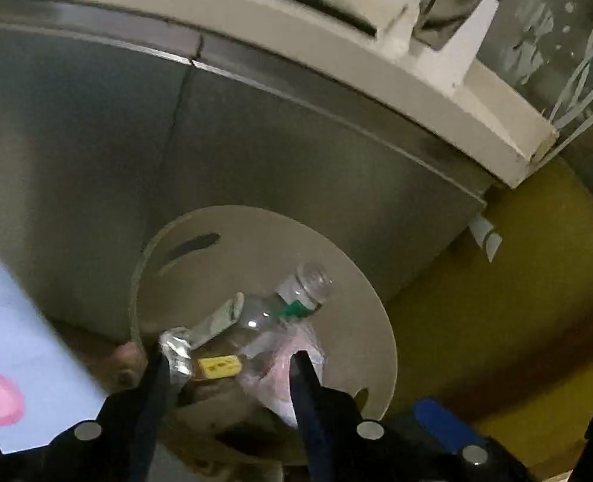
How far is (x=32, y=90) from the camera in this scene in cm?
29.7

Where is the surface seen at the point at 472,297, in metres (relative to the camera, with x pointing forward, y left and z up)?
(0.424, -0.228, -0.066)

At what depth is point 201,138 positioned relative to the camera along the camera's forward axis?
356 mm

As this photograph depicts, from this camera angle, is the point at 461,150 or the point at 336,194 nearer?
the point at 461,150

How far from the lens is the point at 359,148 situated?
36.4cm

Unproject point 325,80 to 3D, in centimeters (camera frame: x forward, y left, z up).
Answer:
(31.5, -3.2, 14.8)

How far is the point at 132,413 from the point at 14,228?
1.723ft

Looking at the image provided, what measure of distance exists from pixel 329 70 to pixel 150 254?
21.7 centimetres

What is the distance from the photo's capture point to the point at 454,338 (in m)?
0.428

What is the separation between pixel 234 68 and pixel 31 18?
22.1cm

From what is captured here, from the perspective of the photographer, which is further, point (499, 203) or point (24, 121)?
point (499, 203)

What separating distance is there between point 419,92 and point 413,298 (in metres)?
0.321

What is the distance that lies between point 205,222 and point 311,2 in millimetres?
255

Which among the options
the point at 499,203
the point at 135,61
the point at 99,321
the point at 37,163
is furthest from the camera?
the point at 99,321

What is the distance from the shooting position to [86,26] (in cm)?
26.1

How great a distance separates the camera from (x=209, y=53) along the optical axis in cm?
29.7

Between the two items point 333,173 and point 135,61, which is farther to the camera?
point 333,173

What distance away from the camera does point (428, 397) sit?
42.9 cm

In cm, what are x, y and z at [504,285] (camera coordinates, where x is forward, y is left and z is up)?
(38.0, -25.0, -4.7)

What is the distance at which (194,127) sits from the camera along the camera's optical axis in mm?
347

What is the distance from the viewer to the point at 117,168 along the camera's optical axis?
0.376 m

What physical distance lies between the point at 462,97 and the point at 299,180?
0.218m

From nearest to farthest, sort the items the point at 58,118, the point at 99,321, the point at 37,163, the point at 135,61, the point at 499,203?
the point at 135,61, the point at 58,118, the point at 37,163, the point at 499,203, the point at 99,321
